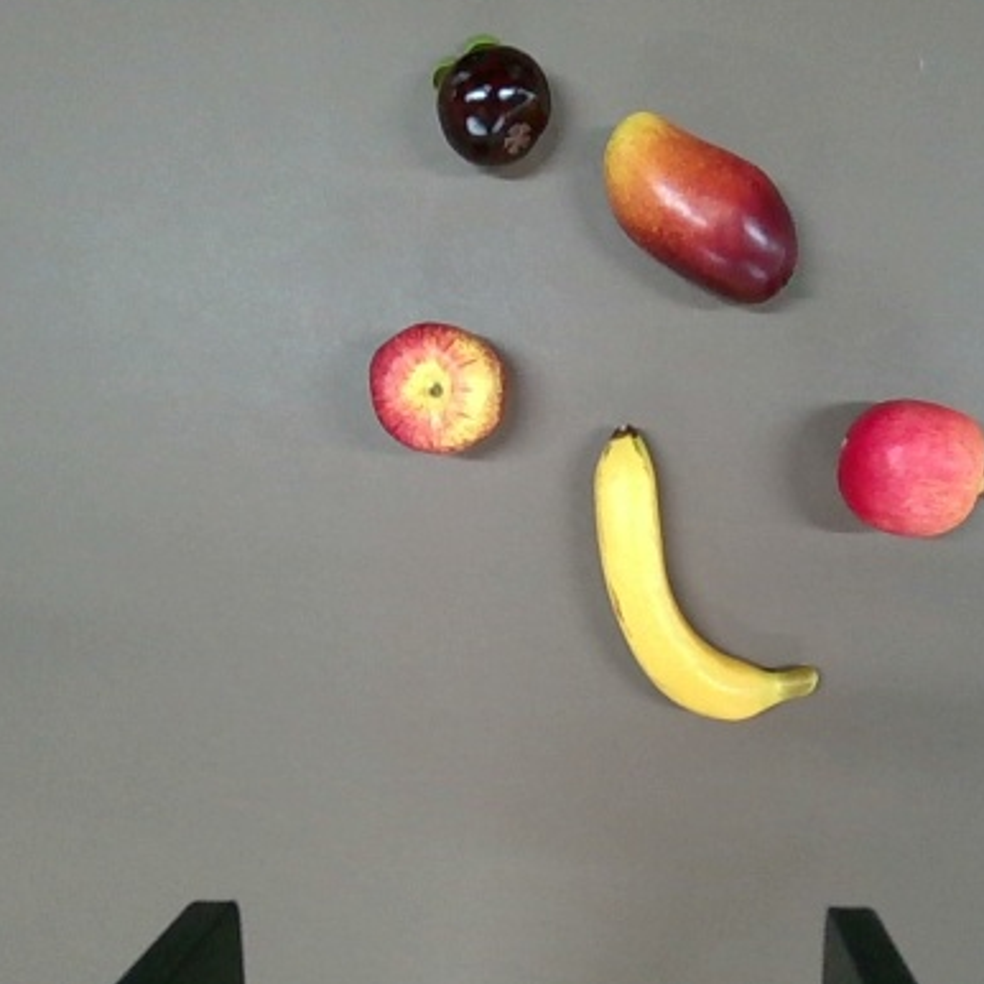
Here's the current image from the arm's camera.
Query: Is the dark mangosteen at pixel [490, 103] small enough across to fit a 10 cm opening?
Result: yes
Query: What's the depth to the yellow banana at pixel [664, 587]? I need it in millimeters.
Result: 571 mm
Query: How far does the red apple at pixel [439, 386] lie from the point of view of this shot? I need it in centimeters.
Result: 52.5 cm
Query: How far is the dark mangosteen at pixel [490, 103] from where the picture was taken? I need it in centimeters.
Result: 51.3 cm
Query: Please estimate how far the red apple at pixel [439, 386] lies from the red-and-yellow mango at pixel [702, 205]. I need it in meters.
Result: 0.166 m
